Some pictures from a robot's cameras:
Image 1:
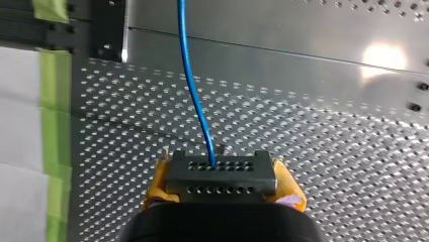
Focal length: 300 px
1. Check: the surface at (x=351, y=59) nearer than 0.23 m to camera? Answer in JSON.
{"value": false}
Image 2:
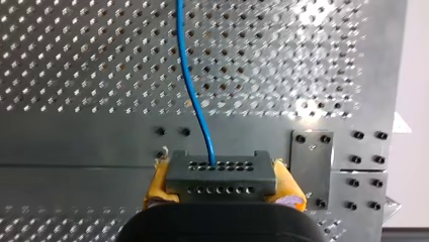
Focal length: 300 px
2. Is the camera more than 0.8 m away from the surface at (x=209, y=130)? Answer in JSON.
{"value": false}
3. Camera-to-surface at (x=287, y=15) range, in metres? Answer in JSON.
{"value_m": 0.353}
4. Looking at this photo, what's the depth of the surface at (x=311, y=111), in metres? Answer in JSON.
{"value_m": 0.371}
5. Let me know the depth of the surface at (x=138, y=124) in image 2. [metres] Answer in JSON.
{"value_m": 0.367}
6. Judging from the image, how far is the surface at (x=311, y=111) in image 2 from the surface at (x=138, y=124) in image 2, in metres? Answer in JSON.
{"value_m": 0.210}
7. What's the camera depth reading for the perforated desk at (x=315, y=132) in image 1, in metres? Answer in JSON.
{"value_m": 0.446}
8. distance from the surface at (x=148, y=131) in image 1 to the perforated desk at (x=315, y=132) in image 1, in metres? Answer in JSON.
{"value_m": 0.252}
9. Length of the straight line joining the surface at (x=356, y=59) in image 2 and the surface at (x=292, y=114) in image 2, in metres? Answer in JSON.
{"value_m": 0.098}
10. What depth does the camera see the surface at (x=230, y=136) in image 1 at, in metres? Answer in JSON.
{"value_m": 0.464}
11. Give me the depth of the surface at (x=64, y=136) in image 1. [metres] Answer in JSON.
{"value_m": 0.500}
